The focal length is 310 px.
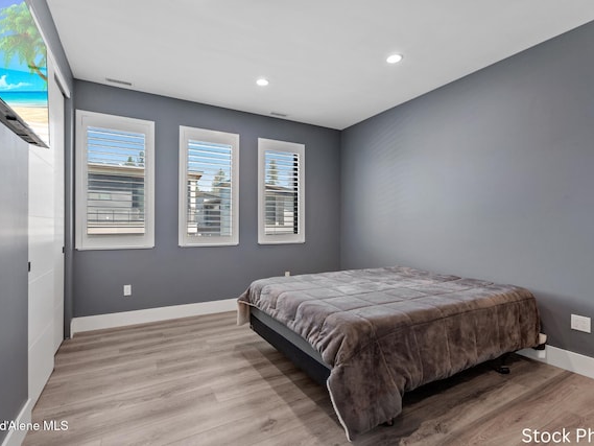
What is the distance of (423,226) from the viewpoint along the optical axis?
3808mm

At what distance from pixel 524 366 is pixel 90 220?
4.48m

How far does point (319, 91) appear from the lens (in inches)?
147

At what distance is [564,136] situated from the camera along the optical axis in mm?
2585

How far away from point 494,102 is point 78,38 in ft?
12.7

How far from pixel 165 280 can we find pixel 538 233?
13.0 ft

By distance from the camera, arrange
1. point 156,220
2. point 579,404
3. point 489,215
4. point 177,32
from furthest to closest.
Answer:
point 156,220, point 489,215, point 177,32, point 579,404

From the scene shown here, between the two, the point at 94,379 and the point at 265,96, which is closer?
the point at 94,379

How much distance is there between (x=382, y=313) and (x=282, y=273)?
2.81 m

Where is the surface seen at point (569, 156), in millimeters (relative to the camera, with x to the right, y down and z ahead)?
(2240, -551, 2552)

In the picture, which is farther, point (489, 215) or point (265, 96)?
point (265, 96)

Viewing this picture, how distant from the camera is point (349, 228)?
5051mm

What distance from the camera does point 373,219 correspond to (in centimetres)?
457

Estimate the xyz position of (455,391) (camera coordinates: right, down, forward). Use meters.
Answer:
(1.13, 1.20, 2.20)

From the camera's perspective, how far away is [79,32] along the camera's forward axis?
2562mm

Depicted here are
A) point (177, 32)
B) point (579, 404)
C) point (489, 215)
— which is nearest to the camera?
point (579, 404)

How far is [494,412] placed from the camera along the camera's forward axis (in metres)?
1.96

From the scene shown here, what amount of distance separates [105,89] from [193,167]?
4.15ft

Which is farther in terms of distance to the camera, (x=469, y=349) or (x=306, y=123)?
(x=306, y=123)

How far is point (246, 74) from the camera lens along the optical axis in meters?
3.29

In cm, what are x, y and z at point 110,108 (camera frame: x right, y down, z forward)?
(-215, -132, 352)

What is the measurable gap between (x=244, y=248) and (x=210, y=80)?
2.17 metres

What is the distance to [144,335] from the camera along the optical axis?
128 inches
